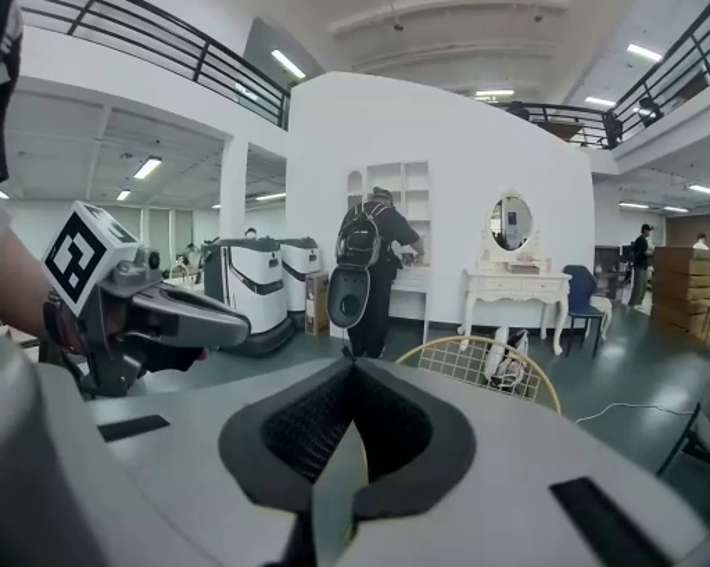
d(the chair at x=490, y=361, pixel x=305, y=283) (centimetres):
178
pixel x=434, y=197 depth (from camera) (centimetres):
200
